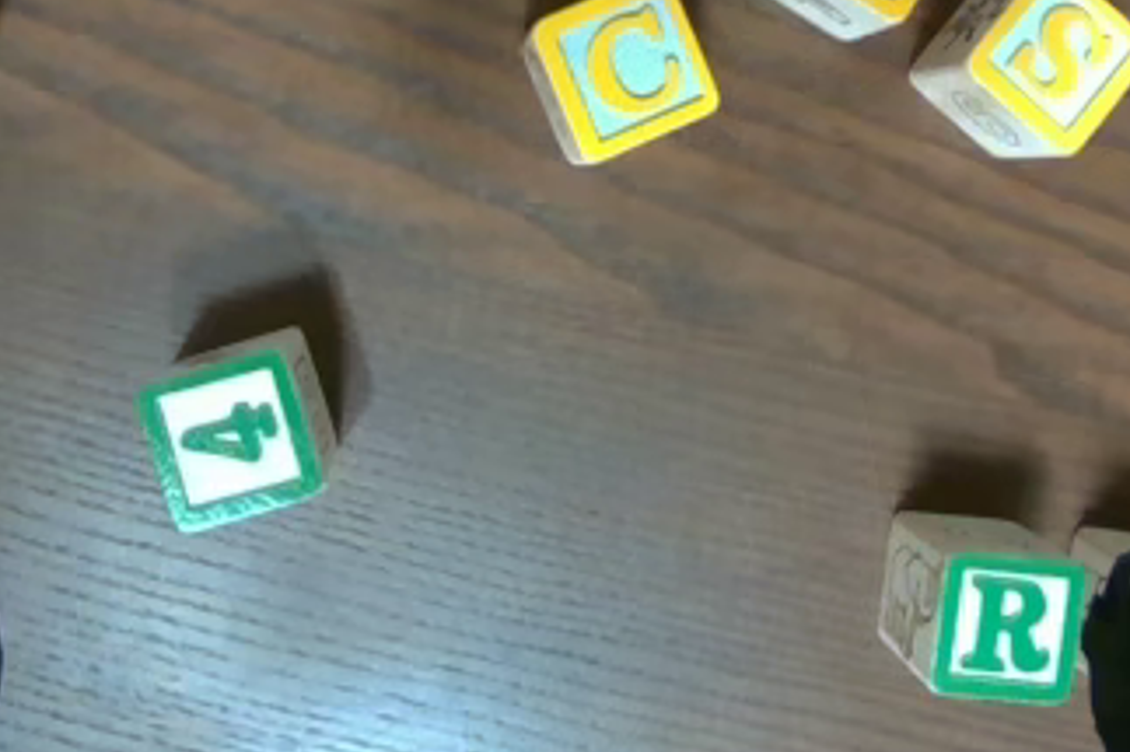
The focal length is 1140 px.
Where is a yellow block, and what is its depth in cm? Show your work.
Pixel: (631, 89)
Endpoints: (548, 99), (694, 39)
Size in the image = sqrt((694 - 548)**2 + (99 - 39)**2) = 158 px
Actual size ~ 3.1 cm
Depth = focal length * actual size / size in the image = 1140 * 3.1 / 158 = 22.4 cm
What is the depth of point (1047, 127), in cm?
22.9
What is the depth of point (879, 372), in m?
0.26
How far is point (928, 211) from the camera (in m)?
0.26
